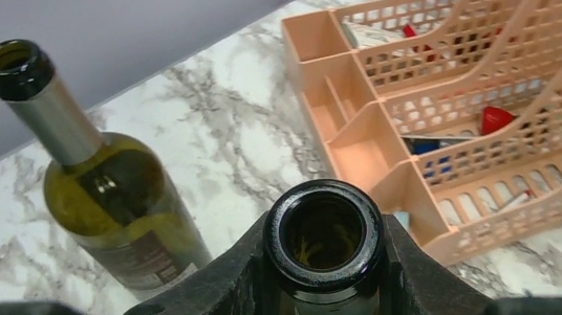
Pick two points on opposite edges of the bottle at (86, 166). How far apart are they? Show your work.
Real size ~ 6.1 cm
Edges: (47, 204), (121, 134)
Apparent size = sqrt((121 - 47)**2 + (204 - 134)**2) = 102 px
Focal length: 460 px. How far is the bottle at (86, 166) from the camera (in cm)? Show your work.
Depth = focal length * real size / apparent size = 460 * 6.1 / 102 = 27.5 cm
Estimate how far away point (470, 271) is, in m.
0.46
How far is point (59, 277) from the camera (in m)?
0.45
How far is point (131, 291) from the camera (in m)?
0.37
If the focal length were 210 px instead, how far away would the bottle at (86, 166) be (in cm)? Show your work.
Depth = focal length * real size / apparent size = 210 * 6.1 / 102 = 12.6 cm
